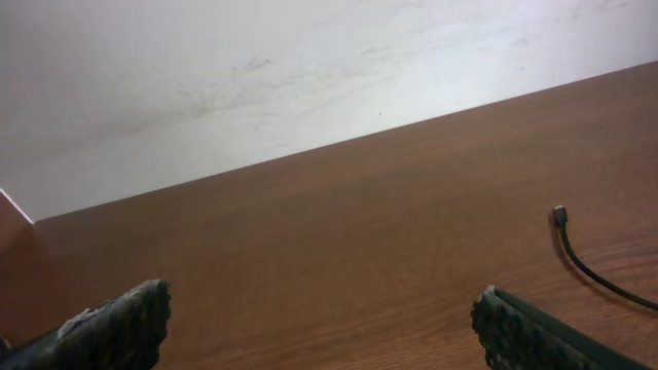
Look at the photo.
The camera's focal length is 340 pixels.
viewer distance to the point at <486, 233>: 34.4cm.
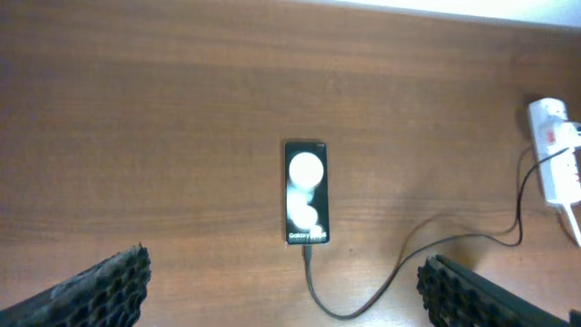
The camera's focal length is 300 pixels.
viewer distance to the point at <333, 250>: 47.1cm.
